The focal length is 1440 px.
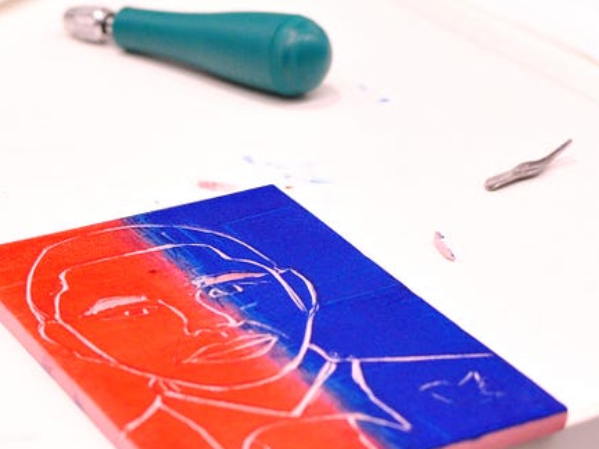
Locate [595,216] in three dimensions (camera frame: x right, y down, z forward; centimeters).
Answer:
(13, 0, 63)

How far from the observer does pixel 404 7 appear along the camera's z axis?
88cm

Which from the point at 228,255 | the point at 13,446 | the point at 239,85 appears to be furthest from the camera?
the point at 239,85

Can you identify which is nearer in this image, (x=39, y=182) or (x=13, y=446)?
(x=13, y=446)

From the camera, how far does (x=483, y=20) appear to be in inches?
34.6

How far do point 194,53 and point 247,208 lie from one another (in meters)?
0.15

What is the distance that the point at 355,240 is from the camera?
0.61 m

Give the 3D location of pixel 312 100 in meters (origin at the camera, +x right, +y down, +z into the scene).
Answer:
(0.01, -0.06, 0.74)

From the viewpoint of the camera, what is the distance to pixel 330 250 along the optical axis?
23.1 inches

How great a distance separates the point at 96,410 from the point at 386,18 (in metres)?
0.43

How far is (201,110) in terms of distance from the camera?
2.38 ft

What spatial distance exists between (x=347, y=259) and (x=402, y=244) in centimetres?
4

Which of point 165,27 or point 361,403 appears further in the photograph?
point 165,27

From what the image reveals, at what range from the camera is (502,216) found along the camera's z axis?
2.07 ft

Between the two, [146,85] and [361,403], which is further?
[146,85]

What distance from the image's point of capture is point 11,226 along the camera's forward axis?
2.00ft

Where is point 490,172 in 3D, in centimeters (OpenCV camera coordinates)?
(9, -2, 67)

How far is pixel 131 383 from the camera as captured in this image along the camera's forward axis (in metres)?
0.49

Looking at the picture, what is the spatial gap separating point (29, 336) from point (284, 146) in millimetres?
208

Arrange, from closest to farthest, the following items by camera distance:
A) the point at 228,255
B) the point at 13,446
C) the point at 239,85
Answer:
1. the point at 13,446
2. the point at 228,255
3. the point at 239,85

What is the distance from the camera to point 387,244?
61cm

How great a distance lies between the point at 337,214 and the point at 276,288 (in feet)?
0.28

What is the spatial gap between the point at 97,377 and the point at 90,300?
2.1 inches
